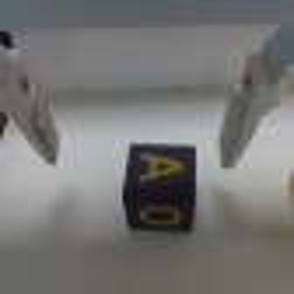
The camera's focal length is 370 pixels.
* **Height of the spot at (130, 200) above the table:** 3.0 centimetres
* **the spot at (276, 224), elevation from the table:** 0.0 centimetres
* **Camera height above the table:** 18.6 centimetres
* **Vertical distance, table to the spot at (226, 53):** 3.0 centimetres
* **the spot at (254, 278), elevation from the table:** 0.0 centimetres
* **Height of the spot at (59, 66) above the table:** 2.6 centimetres
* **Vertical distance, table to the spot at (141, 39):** 4.4 centimetres
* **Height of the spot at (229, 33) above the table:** 4.5 centimetres
